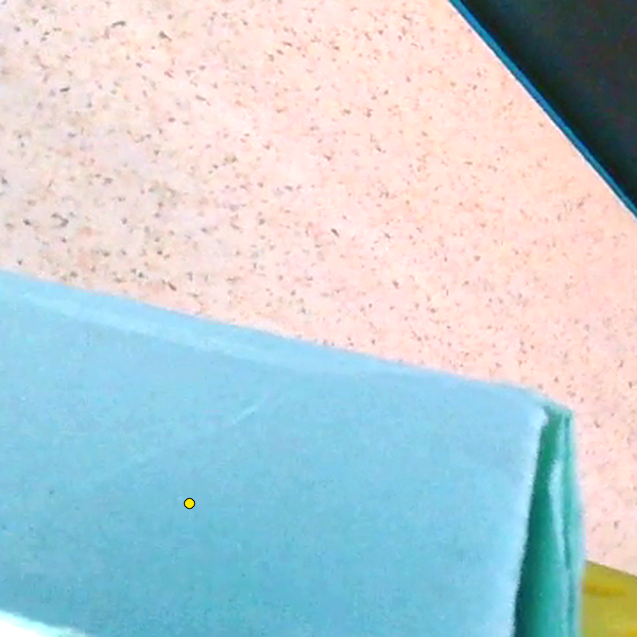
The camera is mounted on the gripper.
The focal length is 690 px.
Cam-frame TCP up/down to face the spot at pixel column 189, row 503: up
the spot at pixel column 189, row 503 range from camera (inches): 2.8
